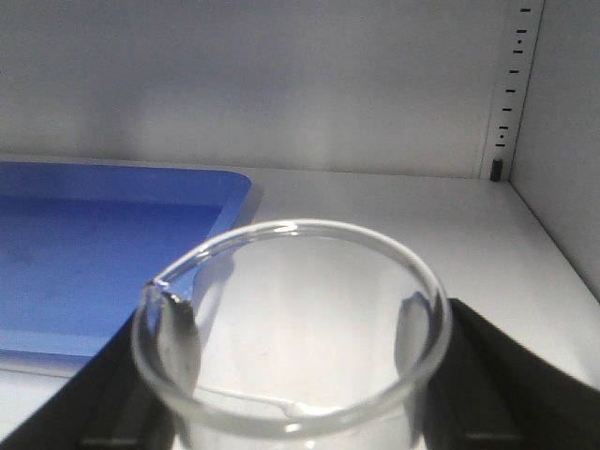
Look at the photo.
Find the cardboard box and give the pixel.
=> I'd need a view that shows the cardboard box, and this one doesn't.
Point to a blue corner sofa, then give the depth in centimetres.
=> I can't spot any blue corner sofa.
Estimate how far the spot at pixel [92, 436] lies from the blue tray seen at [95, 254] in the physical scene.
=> 32.5 cm
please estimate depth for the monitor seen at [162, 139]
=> I can't find the monitor in this picture.
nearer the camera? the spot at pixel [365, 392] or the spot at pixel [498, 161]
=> the spot at pixel [365, 392]
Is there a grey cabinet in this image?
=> yep
